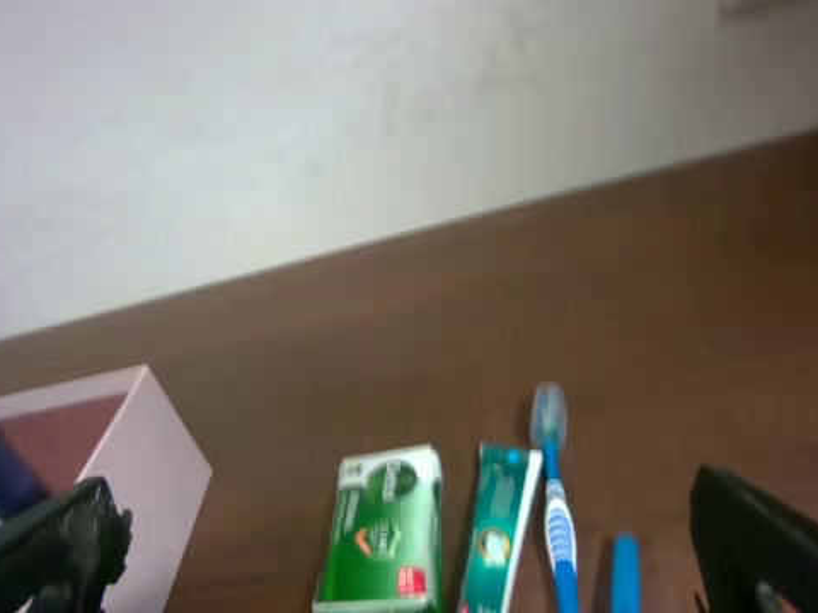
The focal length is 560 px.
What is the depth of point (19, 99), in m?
0.552
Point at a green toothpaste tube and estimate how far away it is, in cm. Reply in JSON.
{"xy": [510, 474], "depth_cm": 28.8}
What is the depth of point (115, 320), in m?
0.639
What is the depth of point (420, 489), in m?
0.275
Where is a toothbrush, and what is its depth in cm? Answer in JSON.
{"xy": [547, 411], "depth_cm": 30.6}
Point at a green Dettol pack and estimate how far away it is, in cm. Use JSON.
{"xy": [380, 576], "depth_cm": 23.8}
